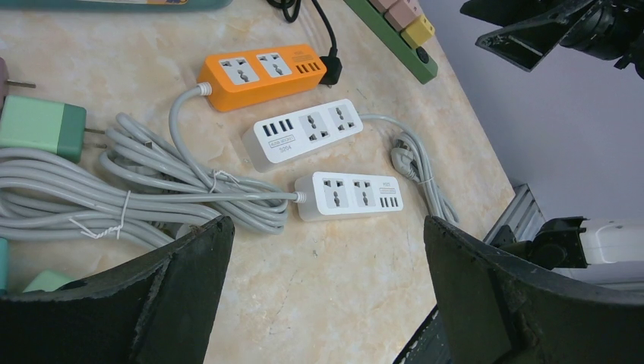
1. To open up space between the gripper and the orange power strip located at [251, 77], which way should the gripper move sideways?
right
2. Moving the orange power strip located at [251, 77] toward the green plug located at [41, 123]: is that a move to the left or to the right in this view?
left
3. Depth from the camera, the orange power strip located at [251, 77] as reference: is the green plug located at [41, 123] closer or farther?
closer
